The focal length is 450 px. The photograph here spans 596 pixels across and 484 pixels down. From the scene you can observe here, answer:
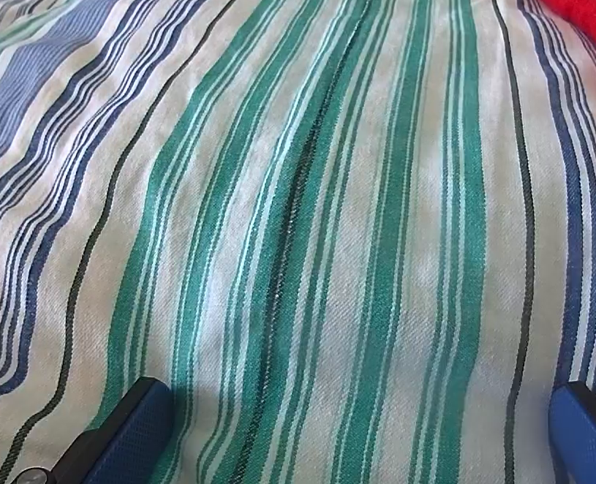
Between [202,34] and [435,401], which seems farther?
[202,34]

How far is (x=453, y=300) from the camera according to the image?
92mm

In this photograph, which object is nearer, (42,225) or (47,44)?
(42,225)

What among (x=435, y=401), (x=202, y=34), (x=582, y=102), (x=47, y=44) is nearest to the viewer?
(x=435, y=401)

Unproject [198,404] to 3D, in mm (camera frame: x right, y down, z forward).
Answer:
(-22, 34, 89)

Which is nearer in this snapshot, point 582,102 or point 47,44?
point 582,102

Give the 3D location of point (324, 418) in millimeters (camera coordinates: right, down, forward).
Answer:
(4, 34, 82)

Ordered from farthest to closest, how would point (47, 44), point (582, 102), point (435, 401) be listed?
point (47, 44) > point (582, 102) > point (435, 401)

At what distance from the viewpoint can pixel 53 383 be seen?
3.69 inches

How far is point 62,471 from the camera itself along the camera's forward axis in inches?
2.57

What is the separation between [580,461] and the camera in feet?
0.219

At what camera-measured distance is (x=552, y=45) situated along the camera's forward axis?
153mm

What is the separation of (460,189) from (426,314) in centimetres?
3.7

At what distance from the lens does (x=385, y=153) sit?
0.119m

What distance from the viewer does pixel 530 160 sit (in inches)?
4.47

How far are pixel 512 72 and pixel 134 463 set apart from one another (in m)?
0.163

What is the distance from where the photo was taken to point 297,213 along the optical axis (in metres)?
0.110

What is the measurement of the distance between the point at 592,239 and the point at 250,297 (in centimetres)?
8.6

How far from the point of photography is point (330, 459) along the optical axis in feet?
0.254

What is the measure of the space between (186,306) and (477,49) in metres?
0.136

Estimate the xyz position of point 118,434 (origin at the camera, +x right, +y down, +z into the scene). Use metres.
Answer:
(-0.036, 0.036, 0.076)

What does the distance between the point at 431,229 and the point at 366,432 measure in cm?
5.0
